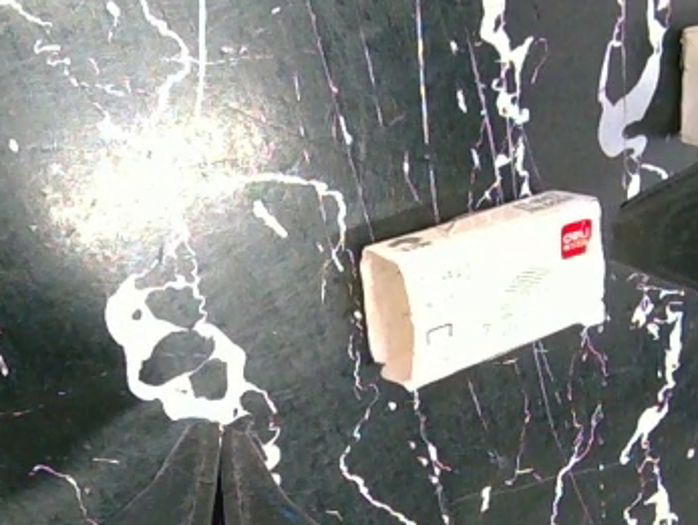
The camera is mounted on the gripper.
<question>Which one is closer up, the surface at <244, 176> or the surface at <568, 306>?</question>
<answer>surface at <244, 176></answer>
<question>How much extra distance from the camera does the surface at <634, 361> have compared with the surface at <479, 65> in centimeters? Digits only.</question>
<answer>6.0</answer>
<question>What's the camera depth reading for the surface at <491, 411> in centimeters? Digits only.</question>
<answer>22.2</answer>
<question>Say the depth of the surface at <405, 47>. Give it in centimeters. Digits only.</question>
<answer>17.5</answer>
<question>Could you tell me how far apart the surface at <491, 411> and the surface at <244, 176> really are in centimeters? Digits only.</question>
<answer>10.3</answer>
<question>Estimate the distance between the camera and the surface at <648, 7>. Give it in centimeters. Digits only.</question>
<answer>20.7</answer>
